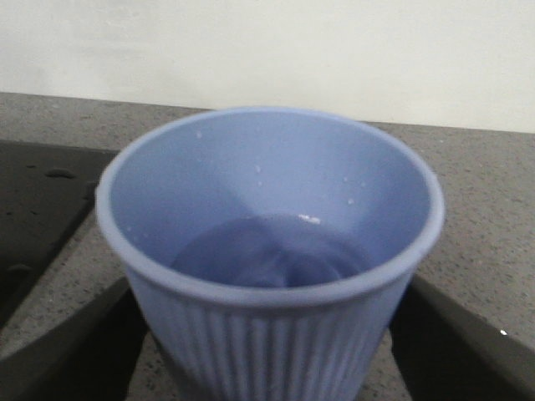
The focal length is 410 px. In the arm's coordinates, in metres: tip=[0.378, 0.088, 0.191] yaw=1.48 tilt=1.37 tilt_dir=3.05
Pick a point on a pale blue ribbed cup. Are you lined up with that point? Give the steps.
Pale blue ribbed cup: at (302, 342)
Spot straight below the gripper: (273, 303)
Gap right in the image ≈ 0.005 m
Gap up in the image ≈ -0.039 m
Image right, in the arm's axes = (cos(yaw), sin(yaw)) = (cos(1.48), sin(1.48)) = (0.091, 0.996)
Image up, in the arm's axes = (-sin(yaw), cos(yaw)) = (-0.996, 0.091)
Move = gap right × image right + gap up × image up = 0.005 × (0.091, 0.996) + (-0.039) × (-0.996, 0.091) = (0.039, 0.001) m
Target = tip + move = (0.378, 0.088) + (0.039, 0.001) = (0.417, 0.089) m
Length of the move = √(0.039² + 0.001²) = 0.039 m
Lined up (within 0.02 m)? 0.039 ≥ 0.02, so no
